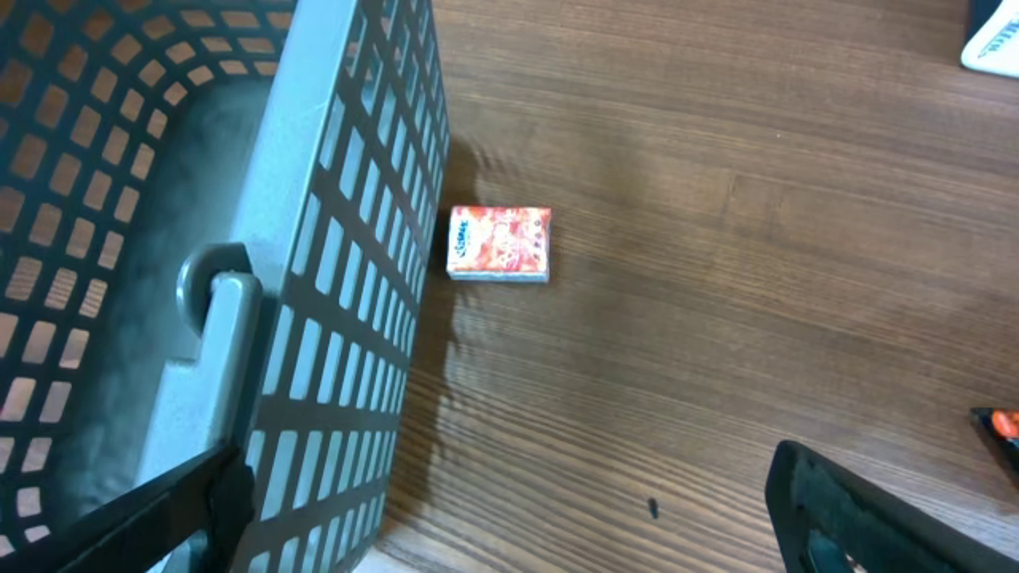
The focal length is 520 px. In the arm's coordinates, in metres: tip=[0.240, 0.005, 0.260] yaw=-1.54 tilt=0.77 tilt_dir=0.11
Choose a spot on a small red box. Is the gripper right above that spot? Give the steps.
Small red box: at (500, 244)
Where the gripper would land: (540, 457)
Gap right in the picture ≈ -0.026 m
Gap up in the picture ≈ 0.146 m
Picture right, in the arm's axes = (cos(yaw), sin(yaw)) = (cos(-1.54), sin(-1.54)) = (0.031, -1.000)
Picture up, in the arm's axes = (-sin(yaw), cos(yaw)) = (1.000, 0.031)
Move = gap right · picture right + gap up · picture up = -0.026 · (0.031, -1.000) + 0.146 · (1.000, 0.031) = (0.145, 0.031) m
New position = tip + move = (0.240, 0.005) + (0.145, 0.031) = (0.385, 0.036) m
Distance to move = √(0.145² + 0.031²) = 0.148 m
Lined up (within 0.02 m)? 0.148 ≥ 0.02, so no
